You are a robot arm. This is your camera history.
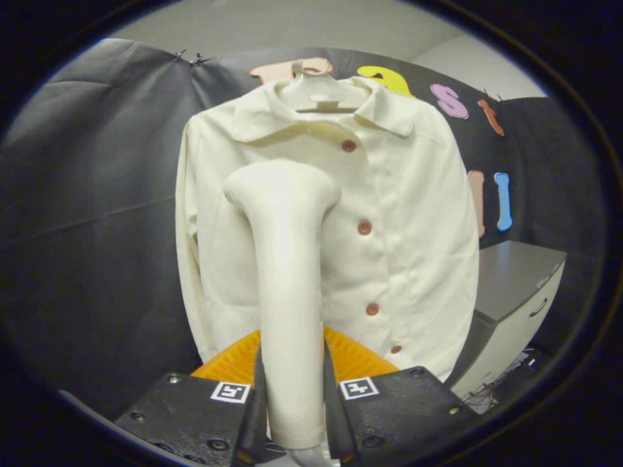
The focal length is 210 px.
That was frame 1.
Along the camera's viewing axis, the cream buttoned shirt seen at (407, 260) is 22 centimetres out.
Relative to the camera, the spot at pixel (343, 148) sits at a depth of 21 centimetres.
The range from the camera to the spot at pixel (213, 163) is 21 centimetres.
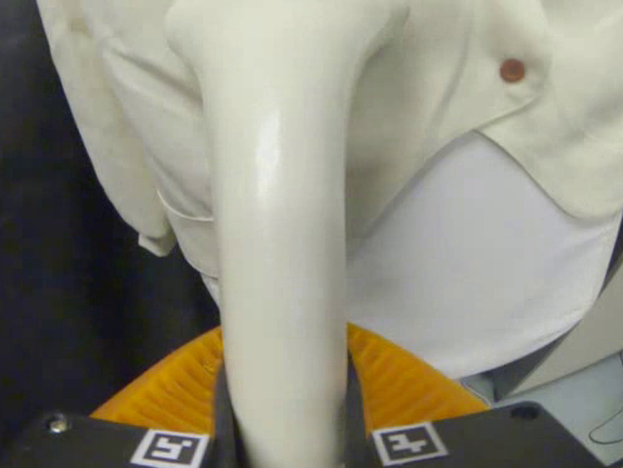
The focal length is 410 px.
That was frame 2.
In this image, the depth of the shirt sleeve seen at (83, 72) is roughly 20 centimetres.
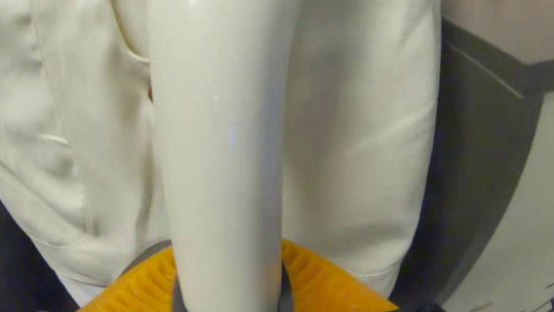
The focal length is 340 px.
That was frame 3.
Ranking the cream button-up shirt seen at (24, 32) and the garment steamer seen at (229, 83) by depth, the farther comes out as the cream button-up shirt.
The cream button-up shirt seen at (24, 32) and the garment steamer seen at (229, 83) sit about 18 centimetres from each other.
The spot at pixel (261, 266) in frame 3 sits 9 centimetres from the camera.
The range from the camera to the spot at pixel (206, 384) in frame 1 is 6 centimetres.
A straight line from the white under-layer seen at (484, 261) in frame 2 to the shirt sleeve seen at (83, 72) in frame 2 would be 30 centimetres long.
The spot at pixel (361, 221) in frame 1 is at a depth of 22 centimetres.
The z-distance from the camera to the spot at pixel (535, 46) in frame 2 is 17 centimetres.
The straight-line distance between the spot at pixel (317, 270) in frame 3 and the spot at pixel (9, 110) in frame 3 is 23 centimetres.
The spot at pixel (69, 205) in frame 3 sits 22 centimetres from the camera.
